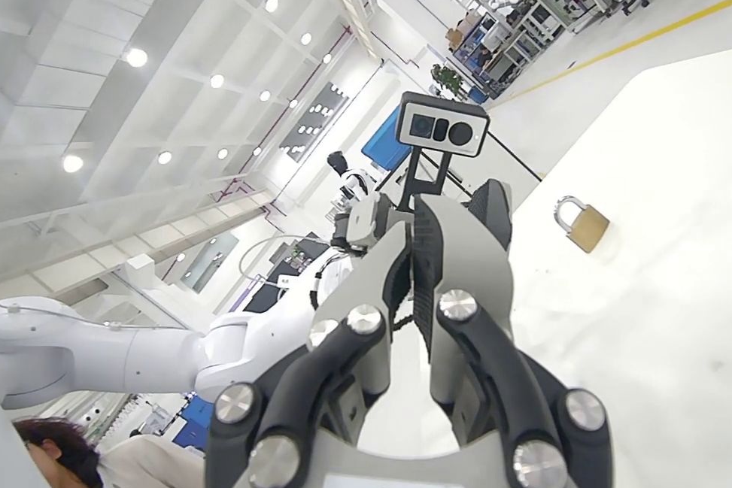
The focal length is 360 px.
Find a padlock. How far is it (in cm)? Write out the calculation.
Location: (588, 228)
Edge pixels: (567, 234), (591, 206)
Size in the image = √((591 - 567)² + (234 - 206)²) = 37 px
Actual size ≈ 4.1 cm
Depth = focal length · actual size / size in the image = 360 · 4.1 / 37 = 39.9 cm
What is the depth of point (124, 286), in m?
4.686
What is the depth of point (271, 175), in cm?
667.7
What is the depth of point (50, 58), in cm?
278.4
